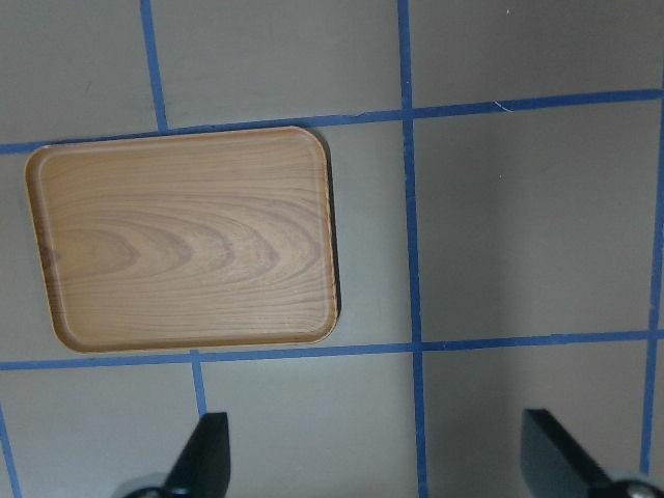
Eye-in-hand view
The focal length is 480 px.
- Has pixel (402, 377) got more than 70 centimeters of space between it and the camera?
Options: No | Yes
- No
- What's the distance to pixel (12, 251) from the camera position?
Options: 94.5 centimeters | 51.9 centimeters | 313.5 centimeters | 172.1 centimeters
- 51.9 centimeters
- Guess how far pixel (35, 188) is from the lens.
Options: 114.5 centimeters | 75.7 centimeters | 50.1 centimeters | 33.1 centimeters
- 50.1 centimeters
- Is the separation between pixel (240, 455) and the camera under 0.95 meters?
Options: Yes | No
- Yes
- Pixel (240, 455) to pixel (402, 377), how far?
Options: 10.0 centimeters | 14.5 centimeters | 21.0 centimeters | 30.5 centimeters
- 21.0 centimeters
